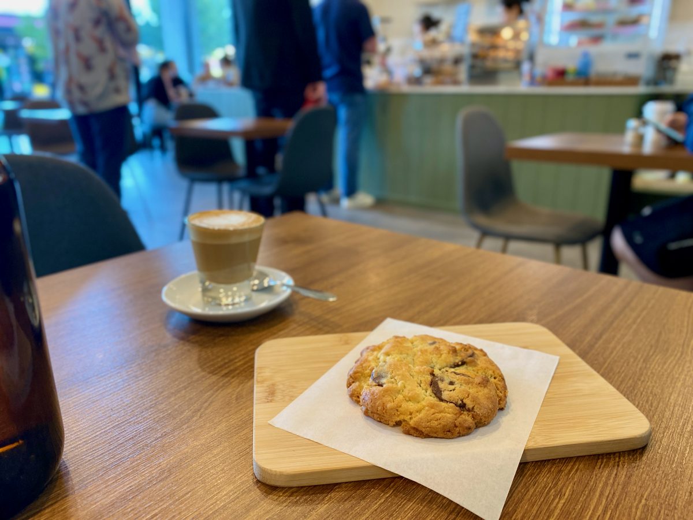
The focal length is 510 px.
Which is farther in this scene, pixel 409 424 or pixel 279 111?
pixel 279 111

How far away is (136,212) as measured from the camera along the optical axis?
167 inches

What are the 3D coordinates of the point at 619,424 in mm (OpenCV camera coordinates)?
(214, 129, 402)

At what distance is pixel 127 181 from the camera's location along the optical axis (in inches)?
222

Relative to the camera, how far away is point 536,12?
4219 mm

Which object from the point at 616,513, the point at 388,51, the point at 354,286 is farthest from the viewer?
the point at 388,51

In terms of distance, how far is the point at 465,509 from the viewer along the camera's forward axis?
0.34 m

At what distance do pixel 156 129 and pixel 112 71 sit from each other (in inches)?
172

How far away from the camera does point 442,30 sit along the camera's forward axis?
205 inches

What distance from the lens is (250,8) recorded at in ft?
9.79

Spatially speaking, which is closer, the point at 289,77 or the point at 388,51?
the point at 289,77

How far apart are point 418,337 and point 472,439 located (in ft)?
0.45

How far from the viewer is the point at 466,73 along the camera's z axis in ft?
15.1

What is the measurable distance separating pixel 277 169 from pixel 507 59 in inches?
96.8

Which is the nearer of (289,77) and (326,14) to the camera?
(289,77)

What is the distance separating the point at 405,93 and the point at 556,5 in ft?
4.61

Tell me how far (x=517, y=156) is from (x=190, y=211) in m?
3.13

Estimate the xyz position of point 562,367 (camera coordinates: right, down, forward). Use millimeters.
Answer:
(205, 102, 487)

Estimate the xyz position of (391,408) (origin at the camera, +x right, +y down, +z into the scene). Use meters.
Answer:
(0.04, 0.12, 0.40)

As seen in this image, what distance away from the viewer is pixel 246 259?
0.63 m

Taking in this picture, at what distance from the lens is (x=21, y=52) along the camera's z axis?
20.2ft

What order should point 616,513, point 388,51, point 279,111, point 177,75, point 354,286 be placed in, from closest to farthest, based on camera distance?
point 616,513 < point 354,286 < point 279,111 < point 388,51 < point 177,75

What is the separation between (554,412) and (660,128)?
1.65 meters
